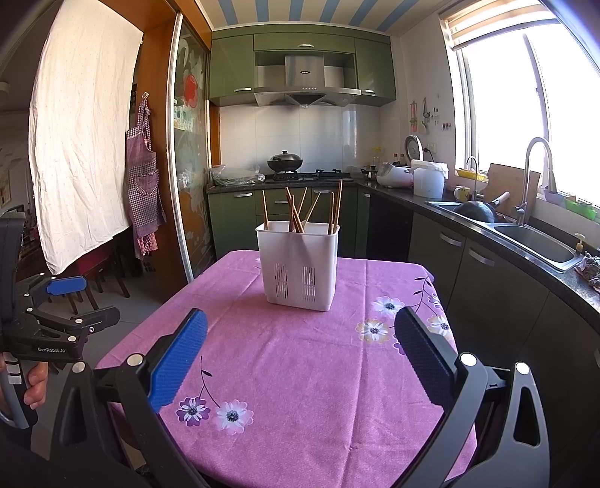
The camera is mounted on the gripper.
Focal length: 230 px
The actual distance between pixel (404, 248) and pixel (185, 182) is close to 4.8 feet.
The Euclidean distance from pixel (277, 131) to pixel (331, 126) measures 1.8 feet.
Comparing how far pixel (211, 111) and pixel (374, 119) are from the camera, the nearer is pixel (211, 111).
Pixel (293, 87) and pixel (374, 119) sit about 3.4 feet from each other.
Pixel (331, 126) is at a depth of 7.1 feet.
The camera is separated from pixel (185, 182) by 4.6 feet.
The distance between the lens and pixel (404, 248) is 3.8 feet.
